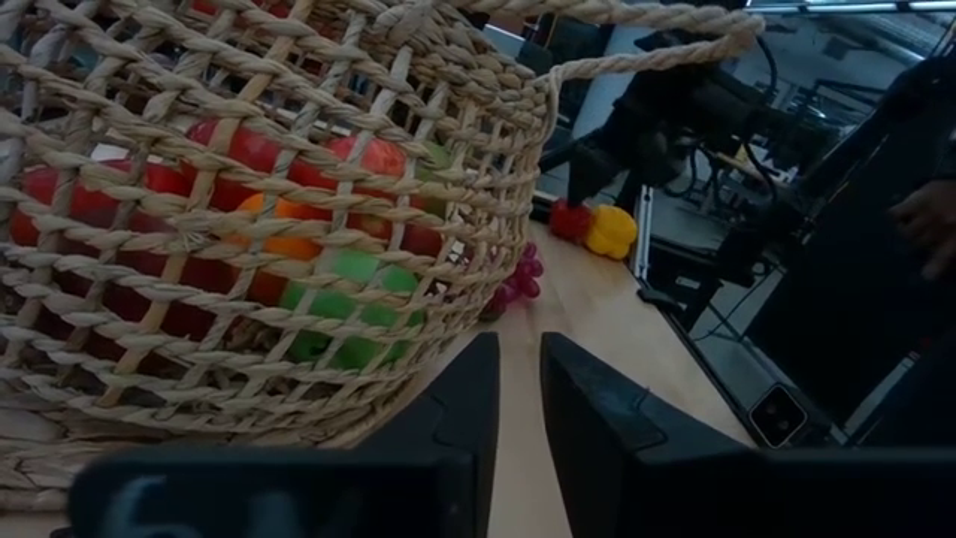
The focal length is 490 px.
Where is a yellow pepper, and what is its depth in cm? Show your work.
Position in the image: (613, 233)
Edge pixels: (592, 226), (635, 239)
Size in the image = √((635 − 592)² + (239 − 226)²) = 45 px
Real size ≈ 6.7 cm
Distance = focal length × real size ÷ size in the image = 490 × 6.7 ÷ 45 = 73.0 cm
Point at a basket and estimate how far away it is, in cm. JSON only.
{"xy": [271, 163], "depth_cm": 18.8}
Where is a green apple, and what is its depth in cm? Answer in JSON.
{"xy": [333, 305], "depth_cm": 21.5}
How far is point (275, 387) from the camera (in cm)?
22.8
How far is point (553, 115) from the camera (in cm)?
31.2
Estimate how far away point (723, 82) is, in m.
0.54
